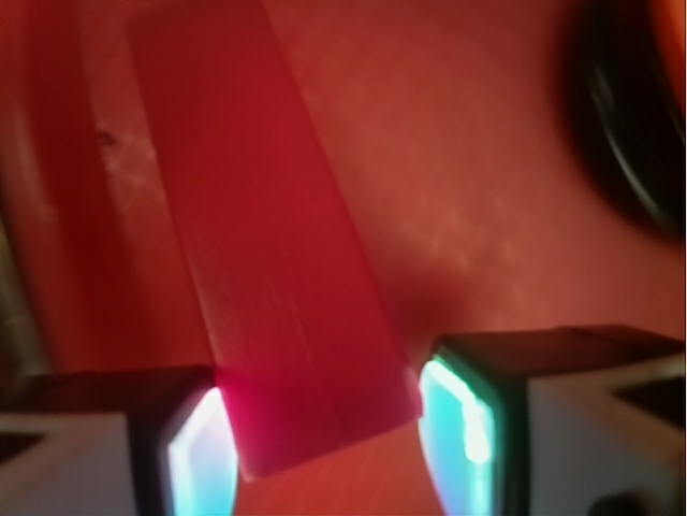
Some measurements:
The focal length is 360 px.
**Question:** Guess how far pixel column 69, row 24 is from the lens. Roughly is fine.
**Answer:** Roughly 9 cm.

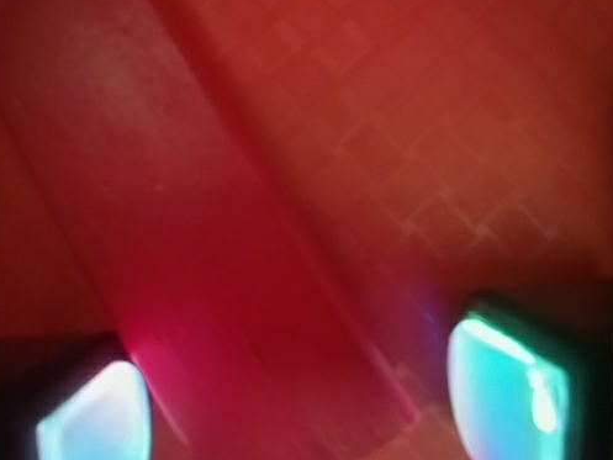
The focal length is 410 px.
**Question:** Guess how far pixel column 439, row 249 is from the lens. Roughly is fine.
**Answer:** Roughly 8 cm.

